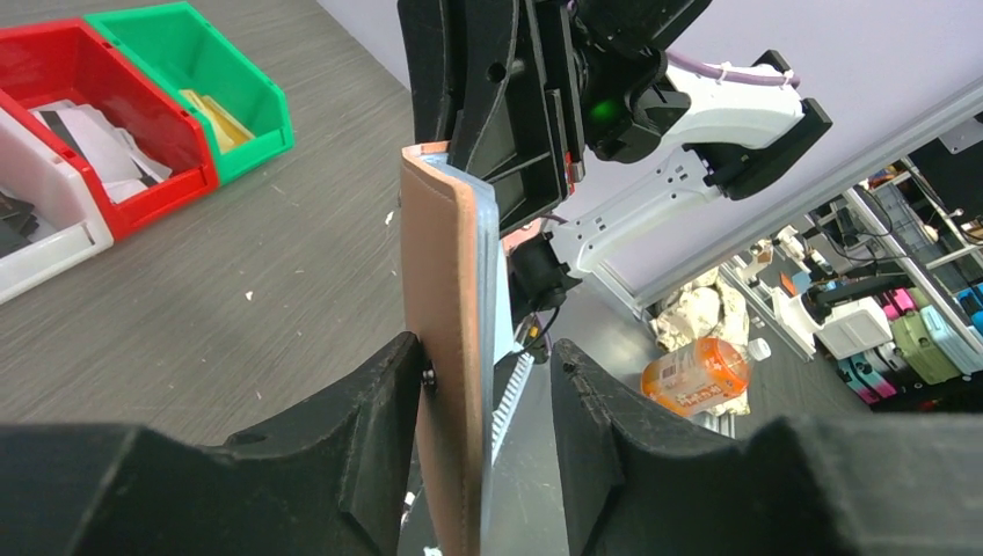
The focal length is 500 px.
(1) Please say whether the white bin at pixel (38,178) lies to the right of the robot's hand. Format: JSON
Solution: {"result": false}
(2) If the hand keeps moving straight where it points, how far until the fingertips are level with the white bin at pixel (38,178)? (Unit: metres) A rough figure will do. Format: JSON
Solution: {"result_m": 0.23}
